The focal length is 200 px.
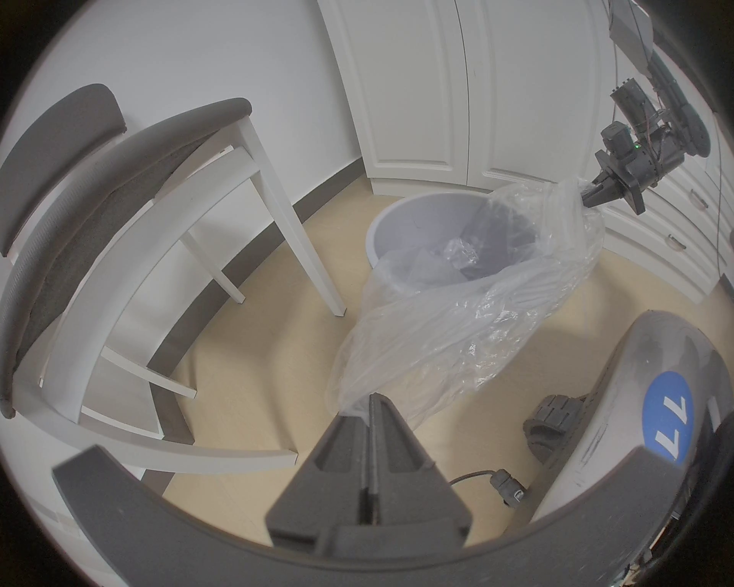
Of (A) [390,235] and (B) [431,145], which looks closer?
(A) [390,235]

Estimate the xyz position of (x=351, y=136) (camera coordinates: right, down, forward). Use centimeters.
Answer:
(-7.9, -80.6, 84.4)

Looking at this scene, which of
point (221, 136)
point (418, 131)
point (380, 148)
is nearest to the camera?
point (221, 136)

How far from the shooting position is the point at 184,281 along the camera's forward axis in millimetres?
474

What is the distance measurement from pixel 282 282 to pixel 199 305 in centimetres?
29.8

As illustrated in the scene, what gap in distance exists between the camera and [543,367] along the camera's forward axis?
29.3 centimetres

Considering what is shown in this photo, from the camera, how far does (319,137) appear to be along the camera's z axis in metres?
0.707

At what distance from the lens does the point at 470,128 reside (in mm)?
421

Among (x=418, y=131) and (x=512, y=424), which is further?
(x=418, y=131)

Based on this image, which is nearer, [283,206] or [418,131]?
[283,206]

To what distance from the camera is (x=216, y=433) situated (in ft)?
1.126

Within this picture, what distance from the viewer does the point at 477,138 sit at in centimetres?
43.1

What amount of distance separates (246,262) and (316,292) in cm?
32.9

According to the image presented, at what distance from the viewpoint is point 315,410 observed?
352 millimetres

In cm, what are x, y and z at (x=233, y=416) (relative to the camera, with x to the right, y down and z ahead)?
(-31.4, 28.7, 36.6)

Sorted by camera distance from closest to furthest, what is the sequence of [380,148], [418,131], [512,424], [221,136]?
1. [221,136]
2. [512,424]
3. [418,131]
4. [380,148]

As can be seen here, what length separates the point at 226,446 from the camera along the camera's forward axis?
0.322 metres

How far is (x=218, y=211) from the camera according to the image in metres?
0.507

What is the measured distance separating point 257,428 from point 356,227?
2.188ft

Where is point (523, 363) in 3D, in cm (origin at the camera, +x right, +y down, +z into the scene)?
(30.6, 13.5, 31.1)

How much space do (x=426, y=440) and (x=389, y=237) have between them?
33.6 cm

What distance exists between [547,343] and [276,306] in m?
0.679

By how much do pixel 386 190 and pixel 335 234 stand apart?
0.308 meters
